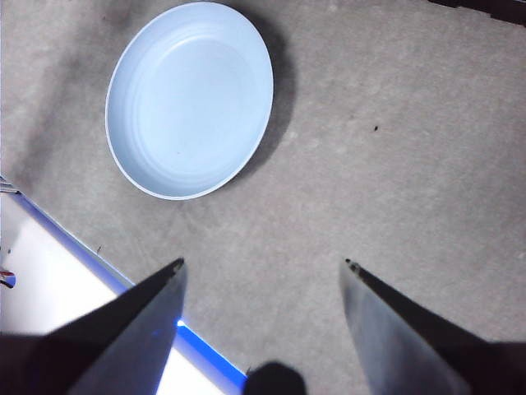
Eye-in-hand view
What offset, measured in the gripper's frame, separates the fingertips from the blue plate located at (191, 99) (centimetres)? Format: JSON Count right and up and forward as positive.
Answer:
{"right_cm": -8.3, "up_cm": 2.6, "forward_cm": 29.0}
